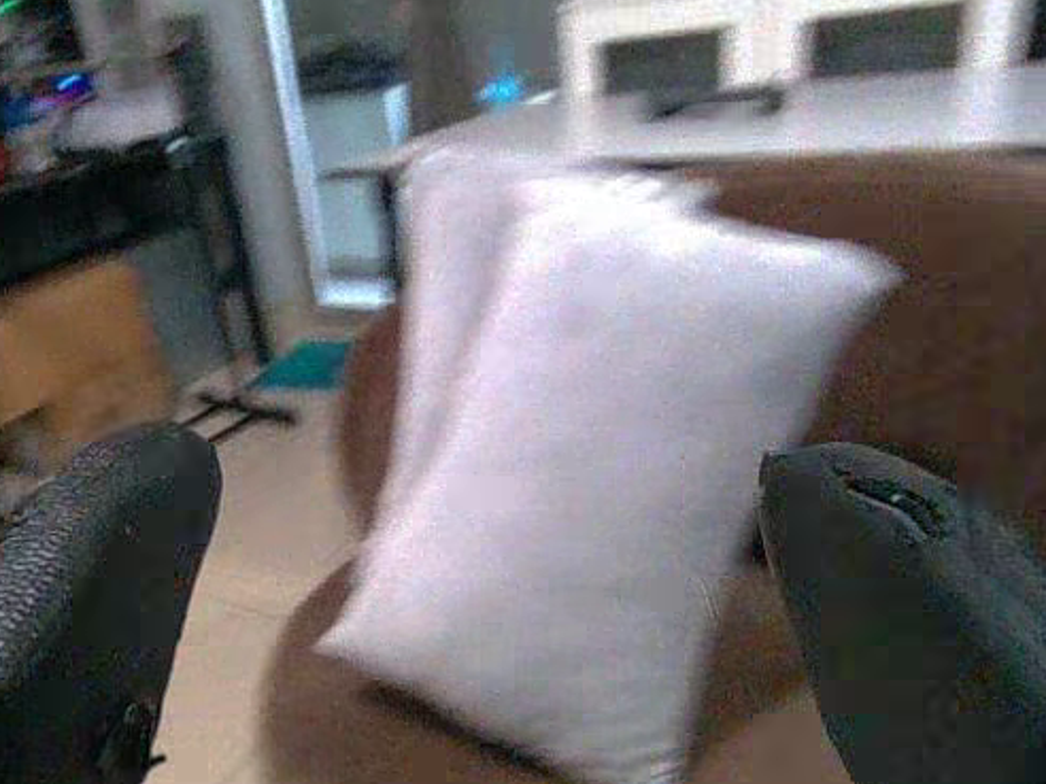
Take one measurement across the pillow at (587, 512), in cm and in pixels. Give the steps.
True span ≈ 39.5 cm
Endpoints: (494, 738), (709, 217)
Span in the image = √((709 - 494)² + (738 - 217)²) = 564 px
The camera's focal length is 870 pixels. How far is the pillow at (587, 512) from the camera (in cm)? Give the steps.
Depth = focal length · true span / span in the image = 870 · 39.5 / 564 = 60.9 cm
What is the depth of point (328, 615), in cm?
84.5
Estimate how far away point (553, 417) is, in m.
0.59
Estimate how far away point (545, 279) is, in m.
0.63
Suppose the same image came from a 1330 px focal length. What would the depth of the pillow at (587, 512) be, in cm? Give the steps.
Depth = focal length · true span / span in the image = 1330 · 39.5 / 564 = 93.1 cm
